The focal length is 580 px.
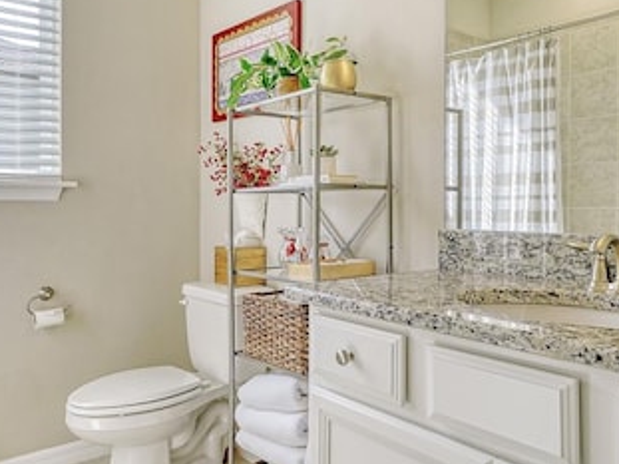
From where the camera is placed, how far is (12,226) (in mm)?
2234

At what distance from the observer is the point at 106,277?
248cm

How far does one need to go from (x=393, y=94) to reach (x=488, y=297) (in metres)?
0.80

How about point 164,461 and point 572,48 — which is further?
point 164,461

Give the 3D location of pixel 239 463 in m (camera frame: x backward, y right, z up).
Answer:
(-2.46, -0.29, -0.95)

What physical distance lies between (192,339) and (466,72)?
1.43 metres

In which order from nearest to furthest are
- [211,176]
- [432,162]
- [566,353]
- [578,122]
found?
1. [566,353]
2. [578,122]
3. [432,162]
4. [211,176]

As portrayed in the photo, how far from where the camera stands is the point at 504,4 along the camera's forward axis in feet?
5.16

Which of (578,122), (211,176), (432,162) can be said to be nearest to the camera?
(578,122)

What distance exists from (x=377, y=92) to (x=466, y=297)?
2.90ft

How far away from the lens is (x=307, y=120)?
214 centimetres

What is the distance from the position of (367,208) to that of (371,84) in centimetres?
41

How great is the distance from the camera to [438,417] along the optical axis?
1.06m

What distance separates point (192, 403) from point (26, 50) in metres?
1.50

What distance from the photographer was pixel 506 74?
1.58 meters

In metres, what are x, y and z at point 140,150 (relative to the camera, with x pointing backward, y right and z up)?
(-2.54, -0.75, 0.36)

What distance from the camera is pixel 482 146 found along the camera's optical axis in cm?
163

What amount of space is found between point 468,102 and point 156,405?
4.61ft

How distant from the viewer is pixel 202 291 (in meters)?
2.24

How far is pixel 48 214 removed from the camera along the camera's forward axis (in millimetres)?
2310

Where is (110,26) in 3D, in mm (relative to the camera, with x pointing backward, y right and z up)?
(-2432, -854, 880)

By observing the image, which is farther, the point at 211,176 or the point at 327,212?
the point at 211,176

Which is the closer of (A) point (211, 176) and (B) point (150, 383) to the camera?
(B) point (150, 383)
